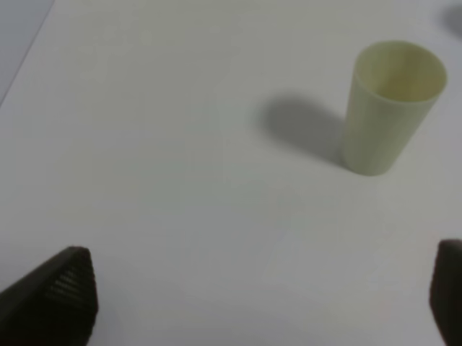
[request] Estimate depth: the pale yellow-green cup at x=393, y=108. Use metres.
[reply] Approximately 0.30 metres.
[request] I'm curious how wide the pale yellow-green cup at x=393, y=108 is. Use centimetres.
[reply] Roughly 6 centimetres.
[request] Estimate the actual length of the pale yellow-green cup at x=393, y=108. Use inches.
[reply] close to 4 inches
